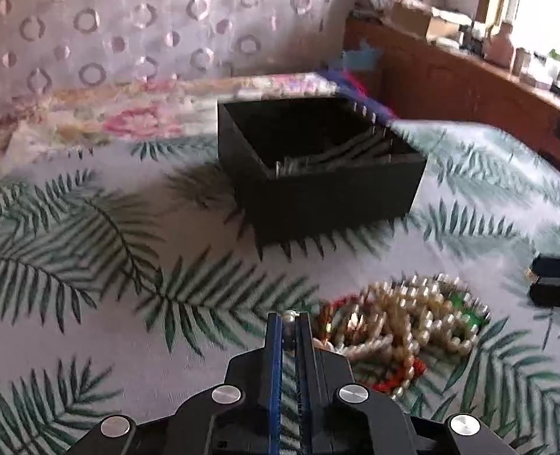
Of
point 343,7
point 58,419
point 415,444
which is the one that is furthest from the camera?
point 343,7

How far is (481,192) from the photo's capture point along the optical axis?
32.3cm

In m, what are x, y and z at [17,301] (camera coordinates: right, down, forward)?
(-0.173, 0.047, 0.185)

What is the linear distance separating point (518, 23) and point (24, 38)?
278.1cm

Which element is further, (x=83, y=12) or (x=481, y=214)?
(x=83, y=12)

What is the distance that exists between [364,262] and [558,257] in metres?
0.134

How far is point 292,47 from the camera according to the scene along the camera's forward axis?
2035 millimetres

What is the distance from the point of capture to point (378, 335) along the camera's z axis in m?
0.185

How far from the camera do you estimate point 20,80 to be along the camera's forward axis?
151.1 centimetres

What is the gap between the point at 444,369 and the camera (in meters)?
0.175

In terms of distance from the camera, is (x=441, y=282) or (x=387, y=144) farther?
(x=387, y=144)

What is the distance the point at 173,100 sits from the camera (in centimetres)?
120.7

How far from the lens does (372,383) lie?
0.169m

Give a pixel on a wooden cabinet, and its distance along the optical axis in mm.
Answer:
(492,85), 1235 mm

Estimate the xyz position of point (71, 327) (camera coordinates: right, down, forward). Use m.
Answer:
(-0.122, 0.057, 0.178)

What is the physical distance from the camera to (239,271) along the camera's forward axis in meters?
0.223

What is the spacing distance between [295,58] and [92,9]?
4.176ft

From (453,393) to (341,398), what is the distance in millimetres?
136
